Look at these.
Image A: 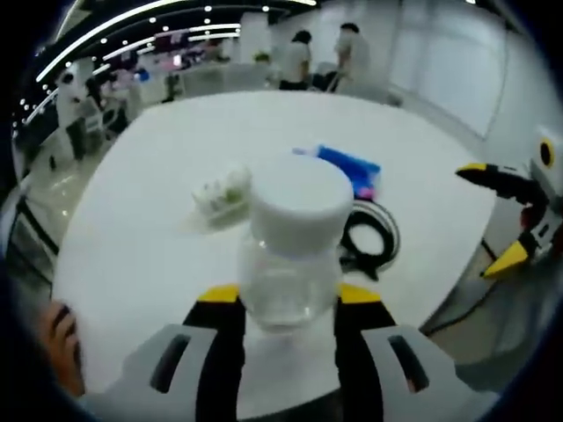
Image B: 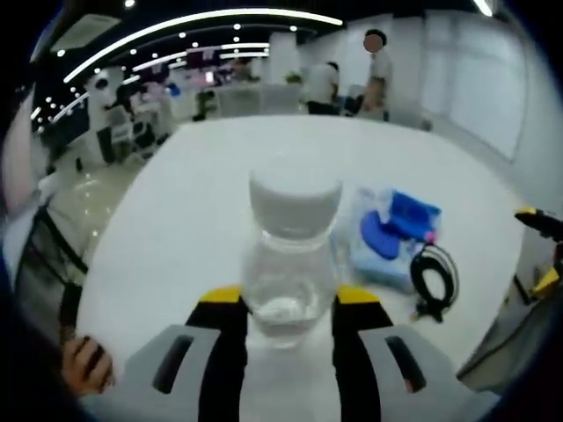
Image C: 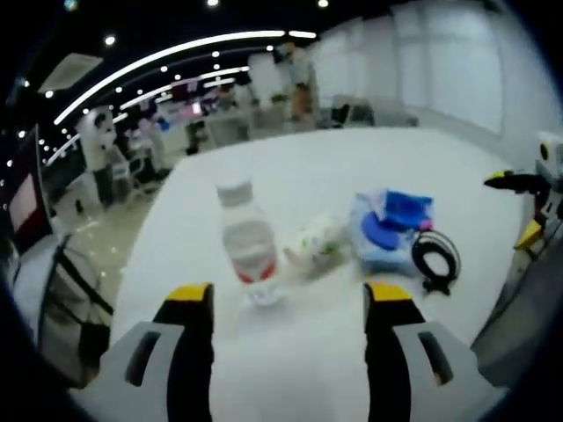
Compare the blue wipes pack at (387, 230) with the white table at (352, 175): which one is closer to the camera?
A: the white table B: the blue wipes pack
B
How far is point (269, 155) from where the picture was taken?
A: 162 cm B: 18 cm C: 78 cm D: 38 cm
C
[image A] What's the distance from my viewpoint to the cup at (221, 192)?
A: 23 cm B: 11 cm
A
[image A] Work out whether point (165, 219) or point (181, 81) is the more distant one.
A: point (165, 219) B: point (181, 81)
B
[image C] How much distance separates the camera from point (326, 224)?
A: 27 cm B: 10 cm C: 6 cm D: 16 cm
A
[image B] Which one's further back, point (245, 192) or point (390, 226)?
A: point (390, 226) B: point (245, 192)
B
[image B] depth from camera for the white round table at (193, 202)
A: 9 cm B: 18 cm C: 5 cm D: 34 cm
D
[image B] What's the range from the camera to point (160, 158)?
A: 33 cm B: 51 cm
B
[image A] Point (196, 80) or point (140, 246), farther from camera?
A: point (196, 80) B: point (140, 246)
A
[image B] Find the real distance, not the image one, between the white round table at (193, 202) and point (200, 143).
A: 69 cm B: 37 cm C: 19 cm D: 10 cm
B
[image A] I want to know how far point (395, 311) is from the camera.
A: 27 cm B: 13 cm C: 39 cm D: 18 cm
D
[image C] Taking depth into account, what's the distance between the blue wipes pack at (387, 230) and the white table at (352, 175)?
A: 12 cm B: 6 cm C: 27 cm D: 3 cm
C
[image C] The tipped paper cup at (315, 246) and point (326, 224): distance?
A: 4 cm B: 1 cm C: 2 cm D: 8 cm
A
